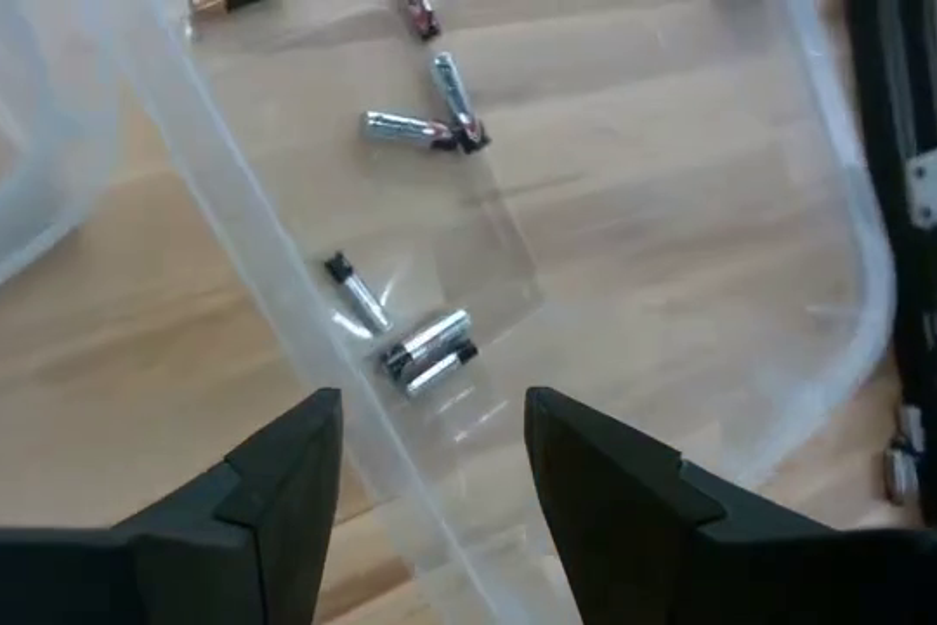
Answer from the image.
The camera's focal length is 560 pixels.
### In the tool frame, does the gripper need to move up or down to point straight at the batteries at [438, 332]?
Down.

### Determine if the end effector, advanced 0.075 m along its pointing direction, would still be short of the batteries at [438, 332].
Yes.

